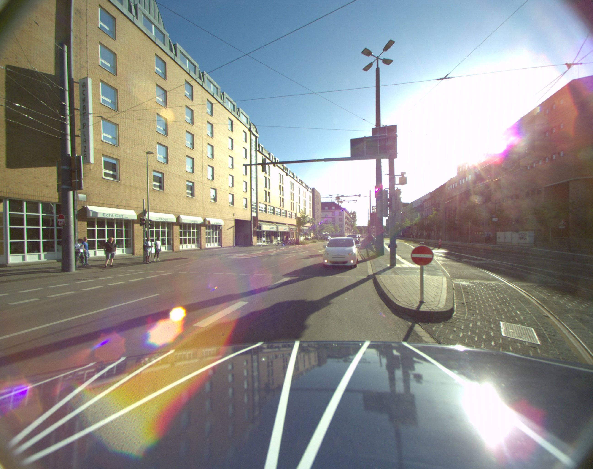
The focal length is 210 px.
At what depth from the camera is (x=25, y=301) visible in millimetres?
6144

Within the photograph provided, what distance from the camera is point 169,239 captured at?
21357mm

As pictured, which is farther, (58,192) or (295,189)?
(295,189)

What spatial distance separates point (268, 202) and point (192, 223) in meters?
20.6

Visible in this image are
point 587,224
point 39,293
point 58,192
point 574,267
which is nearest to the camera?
point 39,293

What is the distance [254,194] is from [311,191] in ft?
138

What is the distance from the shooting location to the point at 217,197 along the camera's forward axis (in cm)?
2769

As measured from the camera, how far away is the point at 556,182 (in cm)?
2943

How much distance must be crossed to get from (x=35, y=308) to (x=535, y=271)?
56.0 feet

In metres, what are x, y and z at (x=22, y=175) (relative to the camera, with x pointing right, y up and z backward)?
(-15.73, 3.49, -11.91)

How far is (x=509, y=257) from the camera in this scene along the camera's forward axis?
1362cm

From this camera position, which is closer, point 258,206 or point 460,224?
point 258,206

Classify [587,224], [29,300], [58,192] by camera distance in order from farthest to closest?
1. [587,224]
2. [58,192]
3. [29,300]

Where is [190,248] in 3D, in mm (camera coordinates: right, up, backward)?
(-12118, -1313, -23489)

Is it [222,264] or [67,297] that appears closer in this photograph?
[67,297]

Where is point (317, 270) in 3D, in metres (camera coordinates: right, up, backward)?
(0.94, -1.60, -9.95)

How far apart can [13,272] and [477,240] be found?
40.8 meters

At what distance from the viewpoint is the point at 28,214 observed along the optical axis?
12276 millimetres

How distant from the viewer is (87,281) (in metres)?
9.14

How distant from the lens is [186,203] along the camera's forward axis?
2275 cm

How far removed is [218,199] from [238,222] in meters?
9.51

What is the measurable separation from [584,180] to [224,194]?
47.0 meters

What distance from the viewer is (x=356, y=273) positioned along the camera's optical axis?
862 cm
